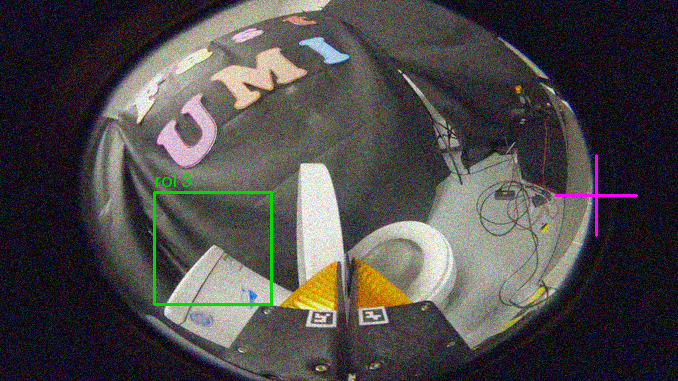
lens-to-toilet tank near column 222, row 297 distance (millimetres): 230
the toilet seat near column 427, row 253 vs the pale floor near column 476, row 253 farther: pale floor
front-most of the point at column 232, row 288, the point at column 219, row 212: point at column 232, row 288
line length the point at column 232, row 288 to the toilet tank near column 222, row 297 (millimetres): 52
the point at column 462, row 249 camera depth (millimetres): 634
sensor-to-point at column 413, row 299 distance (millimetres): 259
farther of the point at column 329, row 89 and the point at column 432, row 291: point at column 329, row 89
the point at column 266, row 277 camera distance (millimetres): 699
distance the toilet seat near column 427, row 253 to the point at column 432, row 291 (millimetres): 98
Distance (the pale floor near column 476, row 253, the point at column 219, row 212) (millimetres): 1133
